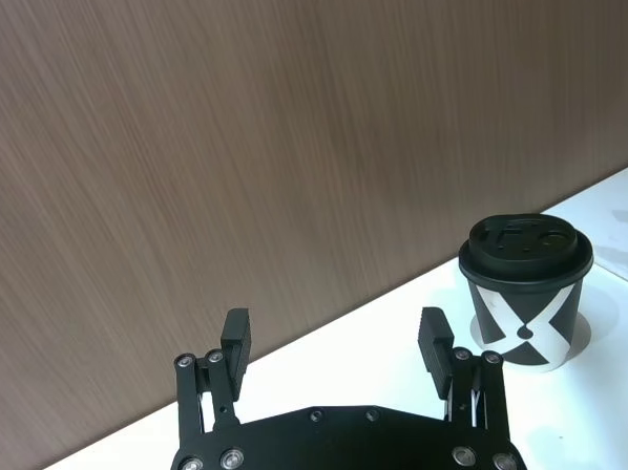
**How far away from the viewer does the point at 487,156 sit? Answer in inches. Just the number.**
18.9

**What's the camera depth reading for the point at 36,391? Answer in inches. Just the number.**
13.8

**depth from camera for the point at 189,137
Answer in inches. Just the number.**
13.5

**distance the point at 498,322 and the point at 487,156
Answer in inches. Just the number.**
9.7

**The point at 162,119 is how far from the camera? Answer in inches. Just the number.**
13.0

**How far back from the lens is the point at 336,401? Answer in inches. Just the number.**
13.6

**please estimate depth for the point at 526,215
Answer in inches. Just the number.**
12.4

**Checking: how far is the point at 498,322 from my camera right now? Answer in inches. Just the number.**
11.9

